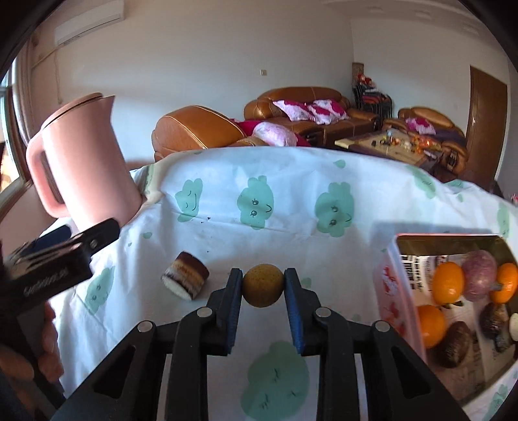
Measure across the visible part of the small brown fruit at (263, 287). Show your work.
Actual span ~ 2.6 cm
Edge pixels: (263, 263), (263, 307)
Span in pixels = 307 - 263 = 44 px
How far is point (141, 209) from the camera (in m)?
0.291
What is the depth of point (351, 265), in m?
0.171
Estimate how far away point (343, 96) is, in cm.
297.7
